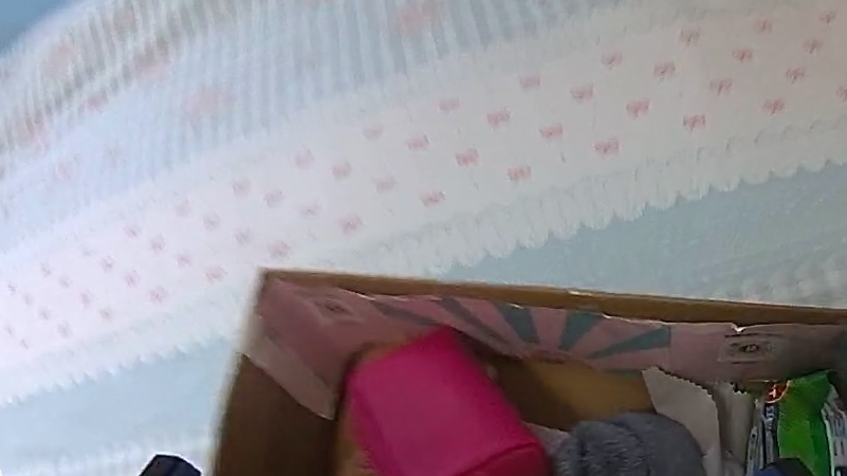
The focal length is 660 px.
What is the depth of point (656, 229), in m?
0.388
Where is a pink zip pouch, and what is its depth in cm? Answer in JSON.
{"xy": [438, 433], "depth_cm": 28.9}
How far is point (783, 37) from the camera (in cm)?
41.6
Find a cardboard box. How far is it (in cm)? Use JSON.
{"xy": [279, 433], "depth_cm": 34.6}
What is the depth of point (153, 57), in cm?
59.3
